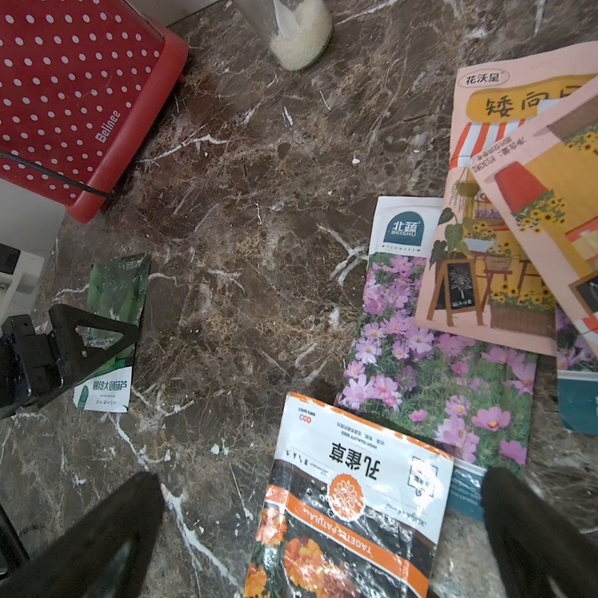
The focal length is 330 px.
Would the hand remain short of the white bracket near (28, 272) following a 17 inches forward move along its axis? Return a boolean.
False
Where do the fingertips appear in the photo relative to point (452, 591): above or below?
Above
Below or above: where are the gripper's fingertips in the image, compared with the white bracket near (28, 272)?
Below
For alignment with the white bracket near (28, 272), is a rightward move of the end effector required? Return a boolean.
False
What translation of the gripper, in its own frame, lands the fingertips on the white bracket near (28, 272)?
Left by 11.1 inches, down by 1.4 inches, forward by 9.1 inches
